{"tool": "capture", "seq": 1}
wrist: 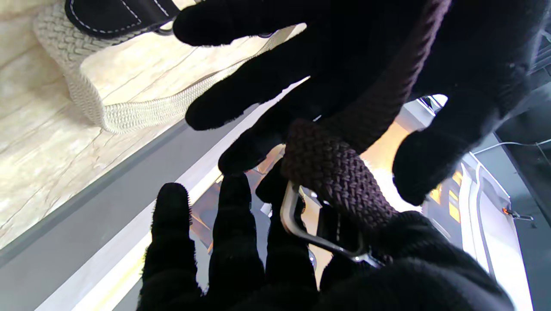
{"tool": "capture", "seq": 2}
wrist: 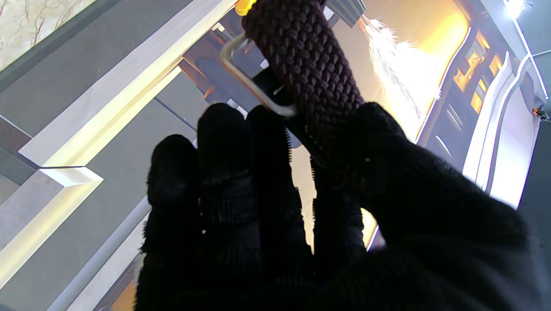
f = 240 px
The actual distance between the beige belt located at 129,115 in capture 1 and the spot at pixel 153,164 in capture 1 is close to 18.2 centimetres.
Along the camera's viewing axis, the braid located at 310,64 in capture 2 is 9.2 centimetres out.
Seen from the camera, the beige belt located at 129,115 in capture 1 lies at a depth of 26.2 centimetres.
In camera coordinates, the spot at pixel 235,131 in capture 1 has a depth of 53.7 centimetres.
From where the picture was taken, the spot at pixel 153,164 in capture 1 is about 42.3 centimetres away.
